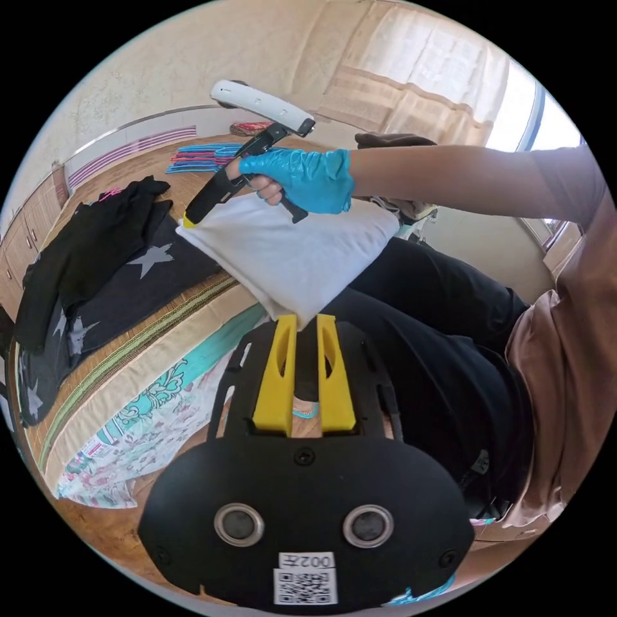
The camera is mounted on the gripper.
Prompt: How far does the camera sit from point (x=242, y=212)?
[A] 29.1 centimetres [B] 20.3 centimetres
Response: [A] 29.1 centimetres

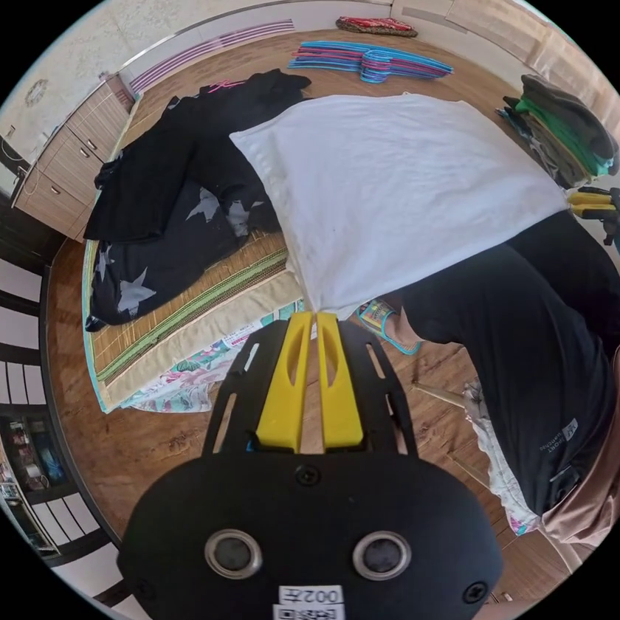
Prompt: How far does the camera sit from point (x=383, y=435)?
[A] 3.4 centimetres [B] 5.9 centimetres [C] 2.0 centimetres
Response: [B] 5.9 centimetres

